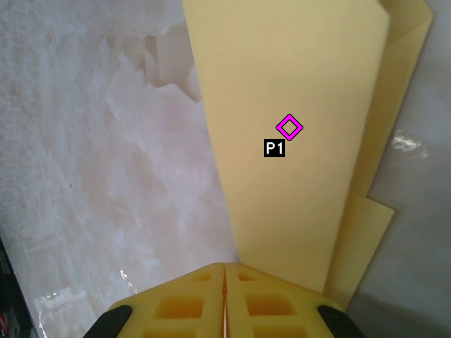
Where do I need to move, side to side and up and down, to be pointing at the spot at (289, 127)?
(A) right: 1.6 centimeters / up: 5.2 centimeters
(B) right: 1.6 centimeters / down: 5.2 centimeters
A
